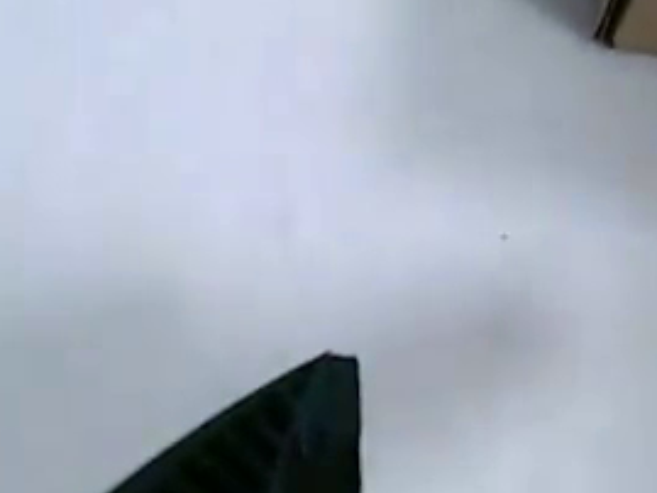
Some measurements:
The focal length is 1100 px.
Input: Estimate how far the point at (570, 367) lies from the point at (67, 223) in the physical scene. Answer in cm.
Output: Approx. 7.9 cm.
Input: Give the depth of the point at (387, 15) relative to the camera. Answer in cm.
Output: Approx. 18.0 cm.
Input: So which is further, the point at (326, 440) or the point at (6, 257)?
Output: The point at (6, 257).
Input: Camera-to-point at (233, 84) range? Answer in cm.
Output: Approx. 17.7 cm.
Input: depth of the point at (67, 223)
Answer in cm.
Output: Approx. 17.1 cm.
